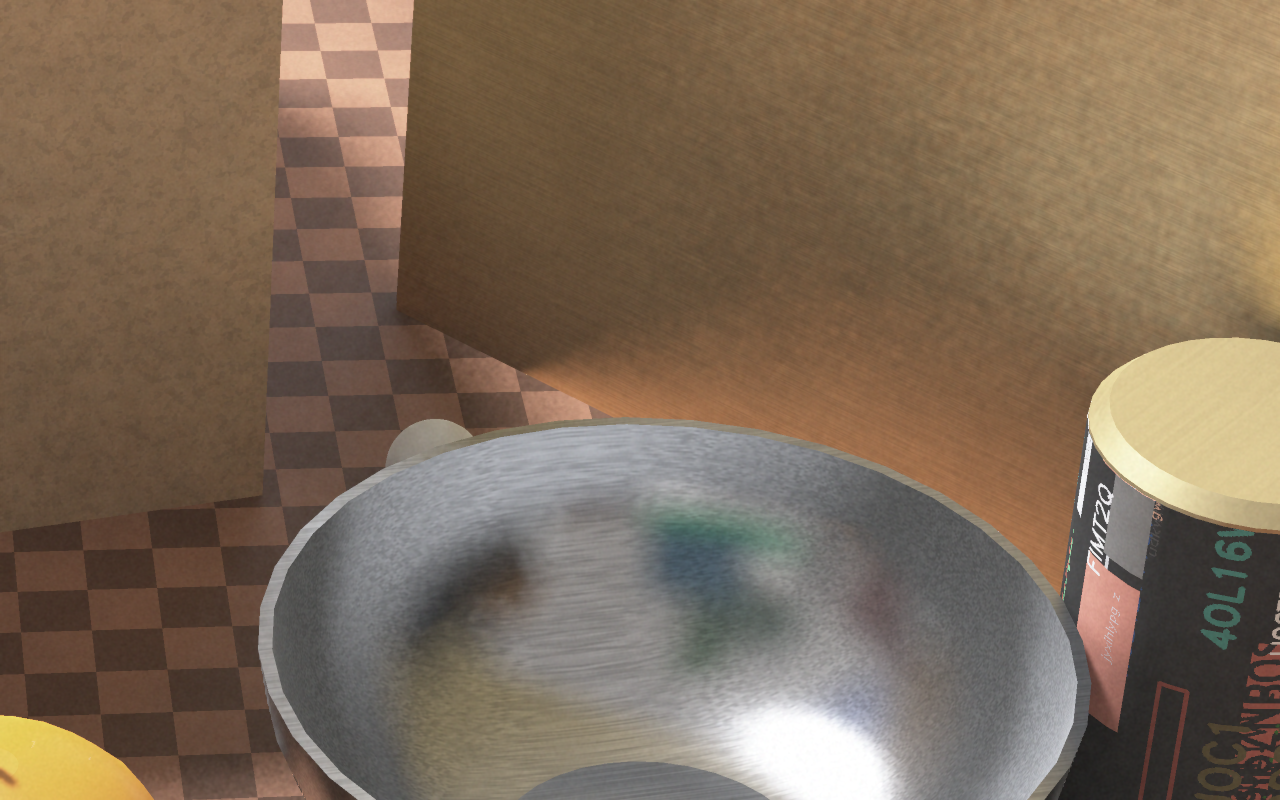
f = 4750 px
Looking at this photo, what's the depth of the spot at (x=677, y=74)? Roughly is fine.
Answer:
About 1150 mm
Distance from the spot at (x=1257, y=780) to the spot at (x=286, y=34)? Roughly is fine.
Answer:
About 450 mm
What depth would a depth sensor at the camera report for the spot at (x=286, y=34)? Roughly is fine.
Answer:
About 1368 mm
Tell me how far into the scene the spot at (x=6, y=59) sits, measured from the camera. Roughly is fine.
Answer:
About 1077 mm
